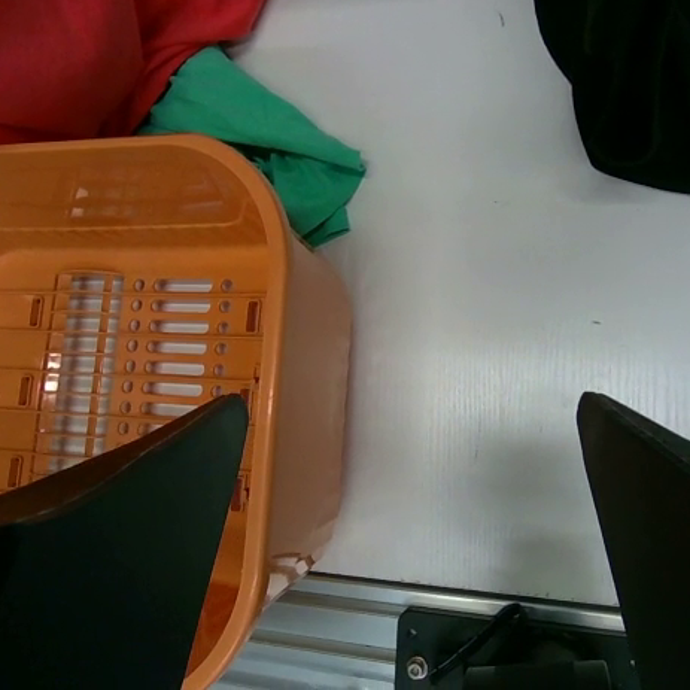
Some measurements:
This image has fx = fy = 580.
Horizontal move in the image needed to bring the black garment at (649,48) to the basket at (125,280): left.
As seen in the photo, from the gripper the green garment at (315,172) is off to the left.
The side of the image the black garment at (649,48) must move toward to reach the red garment at (46,57) is the left.
toward the black garment at (649,48), the camera-relative depth direction for the basket at (125,280): closer
Camera depth of the green garment at (315,172) relative to the black garment at (649,48): farther.
